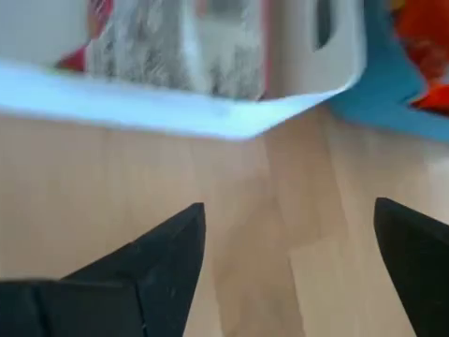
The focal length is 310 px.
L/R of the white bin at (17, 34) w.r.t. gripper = left
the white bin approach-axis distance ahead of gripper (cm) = 6.7
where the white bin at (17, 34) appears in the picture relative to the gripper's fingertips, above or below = above
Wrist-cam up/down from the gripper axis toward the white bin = up
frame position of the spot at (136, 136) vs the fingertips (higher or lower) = higher
